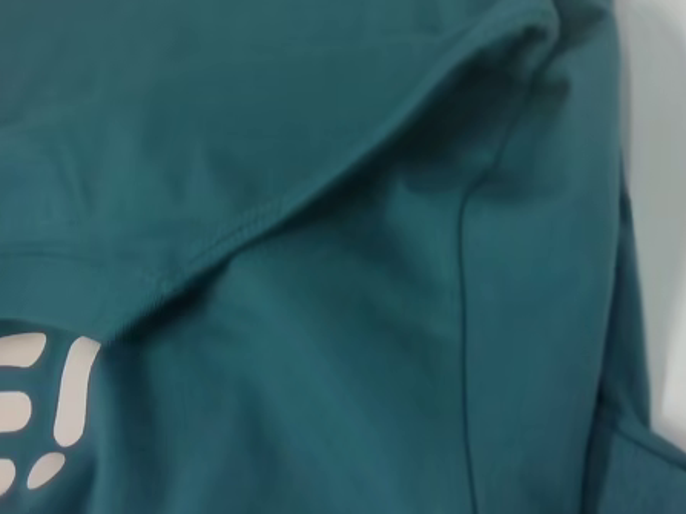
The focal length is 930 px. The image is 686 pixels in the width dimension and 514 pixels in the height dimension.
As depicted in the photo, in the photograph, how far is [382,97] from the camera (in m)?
0.30

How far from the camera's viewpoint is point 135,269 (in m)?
0.31

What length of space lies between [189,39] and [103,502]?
183mm

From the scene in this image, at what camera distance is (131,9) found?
0.39 m

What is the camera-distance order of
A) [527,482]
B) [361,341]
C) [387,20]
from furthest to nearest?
1. [387,20]
2. [361,341]
3. [527,482]

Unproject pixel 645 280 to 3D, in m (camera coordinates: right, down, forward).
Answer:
(0.079, 0.006, 0.251)

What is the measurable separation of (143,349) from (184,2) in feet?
0.52

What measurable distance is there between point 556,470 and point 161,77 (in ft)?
0.70

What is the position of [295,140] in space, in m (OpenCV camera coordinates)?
(-0.016, -0.039, 0.309)

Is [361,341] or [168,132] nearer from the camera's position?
[361,341]

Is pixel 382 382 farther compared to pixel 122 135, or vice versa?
pixel 122 135

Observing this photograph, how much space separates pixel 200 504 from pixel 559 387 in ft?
0.33

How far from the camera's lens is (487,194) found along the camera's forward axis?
10.34 inches

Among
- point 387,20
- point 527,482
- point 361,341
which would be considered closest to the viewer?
point 527,482

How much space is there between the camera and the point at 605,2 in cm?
29.5

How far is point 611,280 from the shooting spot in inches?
9.45

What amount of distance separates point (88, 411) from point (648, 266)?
0.556 ft

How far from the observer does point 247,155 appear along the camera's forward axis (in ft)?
1.03

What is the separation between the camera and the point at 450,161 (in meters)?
0.27

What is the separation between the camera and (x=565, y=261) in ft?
0.81

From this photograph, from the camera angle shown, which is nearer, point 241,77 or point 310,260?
point 310,260

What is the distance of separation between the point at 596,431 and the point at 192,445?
11.0 centimetres

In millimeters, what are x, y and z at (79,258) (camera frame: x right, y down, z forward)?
(-92, 1, 321)
